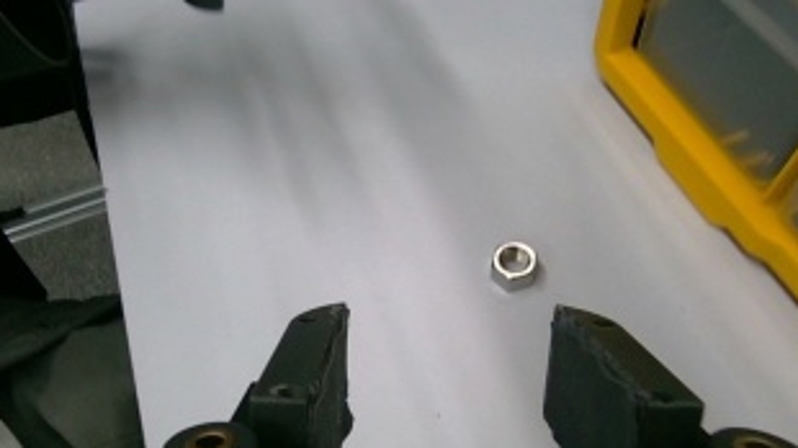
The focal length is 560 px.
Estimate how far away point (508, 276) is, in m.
0.266
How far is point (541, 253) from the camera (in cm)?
28.4
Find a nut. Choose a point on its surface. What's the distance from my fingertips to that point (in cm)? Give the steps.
Where the fingertips would meet: pixel (438, 339), depth: about 11.2 cm
Nut: pixel (513, 258), depth: about 27.7 cm
Forward = object depth - fingertip depth = 27.7 - 11.2 = 16.5 cm
Right of the fingertips: about 5.0 cm
Down from the fingertips: about -3.0 cm
Distance = sqrt(forward^2 + right^2 + down^2) = sqrt(16.5^2 + 5.0^2 + (-3.0)^2) = 17.5 cm
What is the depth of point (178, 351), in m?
0.278
